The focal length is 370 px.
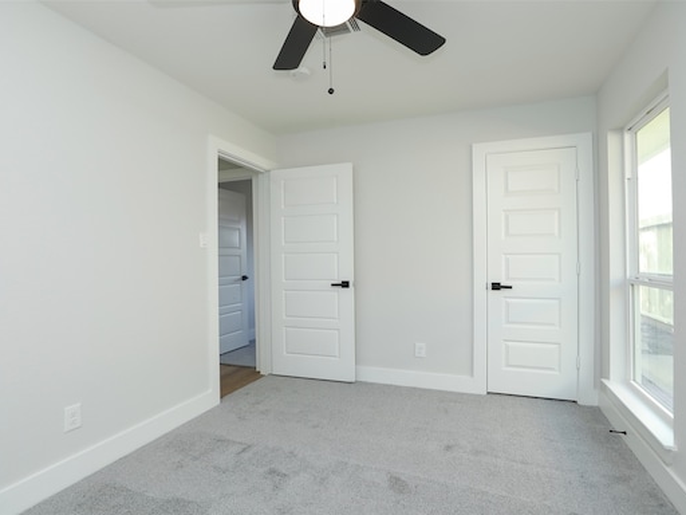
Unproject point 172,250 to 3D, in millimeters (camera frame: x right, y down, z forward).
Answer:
(-1194, -52, 2550)

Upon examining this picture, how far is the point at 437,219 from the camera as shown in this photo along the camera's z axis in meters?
3.29

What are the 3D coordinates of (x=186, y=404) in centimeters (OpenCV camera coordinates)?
(-113, 106, 264)

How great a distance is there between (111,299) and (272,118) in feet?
6.69

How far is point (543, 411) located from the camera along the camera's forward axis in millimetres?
2764

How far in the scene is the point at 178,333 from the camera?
259cm

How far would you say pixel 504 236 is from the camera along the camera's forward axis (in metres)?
3.10

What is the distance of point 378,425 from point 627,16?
2.80m

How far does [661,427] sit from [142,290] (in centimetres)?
307

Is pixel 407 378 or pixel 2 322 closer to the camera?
pixel 2 322

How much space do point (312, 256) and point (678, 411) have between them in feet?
8.90

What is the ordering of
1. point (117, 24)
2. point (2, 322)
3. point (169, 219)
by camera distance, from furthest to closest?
point (169, 219)
point (117, 24)
point (2, 322)

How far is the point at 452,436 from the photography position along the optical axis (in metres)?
2.38

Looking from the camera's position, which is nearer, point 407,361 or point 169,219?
point 169,219

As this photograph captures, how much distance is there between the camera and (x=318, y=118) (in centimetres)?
334

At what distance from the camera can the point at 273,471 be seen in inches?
78.1

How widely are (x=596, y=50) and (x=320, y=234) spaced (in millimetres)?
2418

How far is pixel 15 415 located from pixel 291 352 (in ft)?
7.25

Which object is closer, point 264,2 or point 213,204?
point 264,2

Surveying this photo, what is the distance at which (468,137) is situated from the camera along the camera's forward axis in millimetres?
3198

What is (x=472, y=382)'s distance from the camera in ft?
10.4

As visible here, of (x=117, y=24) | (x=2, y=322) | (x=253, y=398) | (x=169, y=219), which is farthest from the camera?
(x=253, y=398)

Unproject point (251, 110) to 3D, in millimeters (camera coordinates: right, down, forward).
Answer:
(-784, -1253, 3119)
